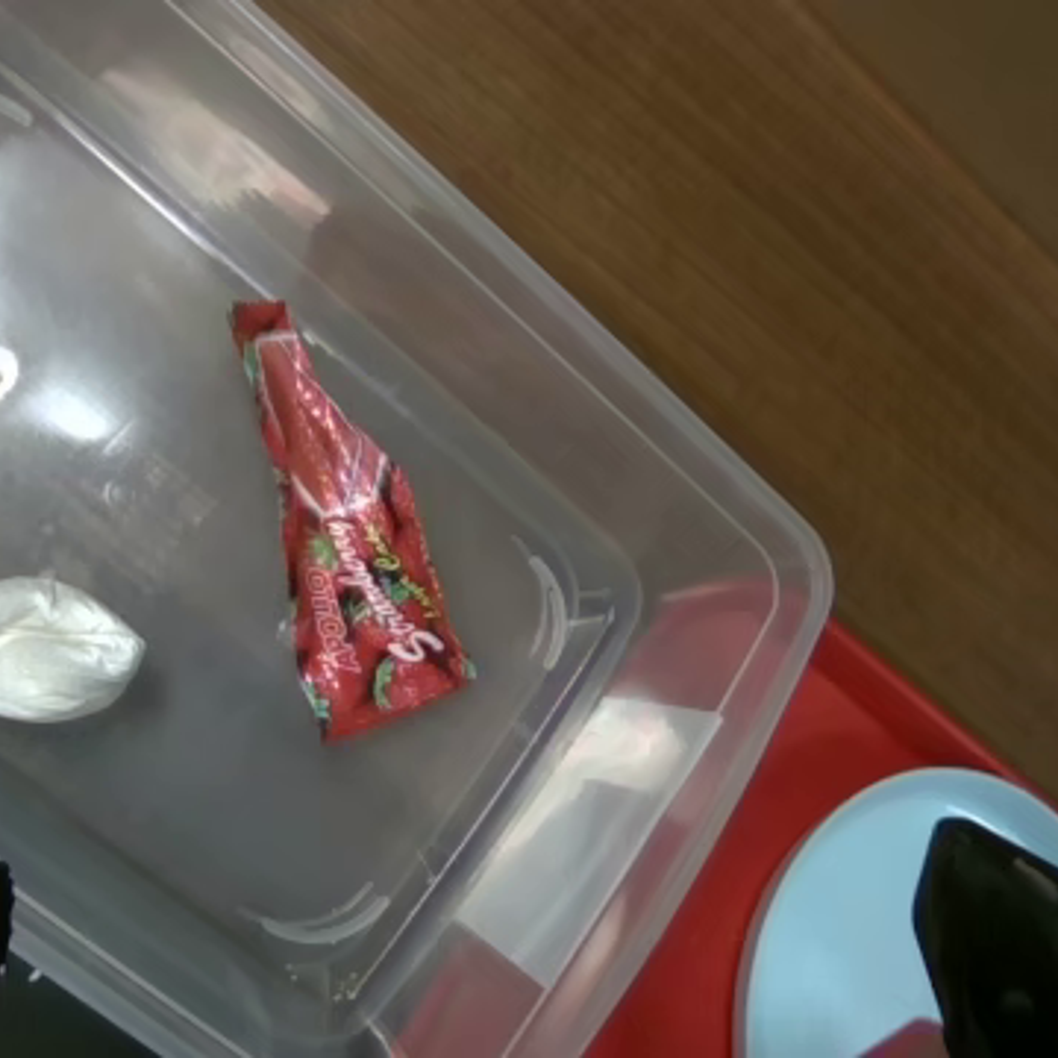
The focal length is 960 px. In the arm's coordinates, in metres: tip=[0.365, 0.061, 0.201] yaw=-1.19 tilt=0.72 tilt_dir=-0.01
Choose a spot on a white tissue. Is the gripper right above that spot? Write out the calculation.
White tissue: at (33, 648)
Spot straight below the gripper: (244, 775)
Gap right in the picture ≈ -0.059 m
Gap up in the picture ≈ 0.033 m
Picture right, in the arm's axes = (cos(yaw), sin(yaw)) = (cos(-1.19), sin(-1.19)) = (0.372, -0.928)
Picture up, in the arm's axes = (-sin(yaw), cos(yaw)) = (0.928, 0.372)
Move = gap right · picture right + gap up · picture up = -0.059 · (0.372, -0.928) + 0.033 · (0.928, 0.372) = (0.009, 0.067) m
Goal = tip + move = (0.365, 0.061) + (0.009, 0.067) = (0.374, 0.128) m
Distance to move = √(0.009² + 0.067²) = 0.068 m
Lined up (within 0.02 m)? 0.068 ≥ 0.02, so no
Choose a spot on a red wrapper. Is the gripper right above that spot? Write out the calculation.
Red wrapper: at (374, 633)
Spot straight below the gripper: (244, 775)
Gap right in the picture ≈ 0.035 m
Gap up in the picture ≈ 0.043 m
Picture right, in the arm's axes = (cos(yaw), sin(yaw)) = (cos(-1.19), sin(-1.19)) = (0.372, -0.928)
Picture up, in the arm's axes = (-sin(yaw), cos(yaw)) = (0.928, 0.372)
Move = gap right · picture right + gap up · picture up = 0.035 · (0.372, -0.928) + 0.043 · (0.928, 0.372) = (0.053, -0.016) m
Goal = tip + move = (0.365, 0.061) + (0.053, -0.016) = (0.418, 0.045) m
Distance to move = √(0.053² + (-0.016)²) = 0.055 m
Lined up (within 0.02 m)? 0.055 ≥ 0.02, so no
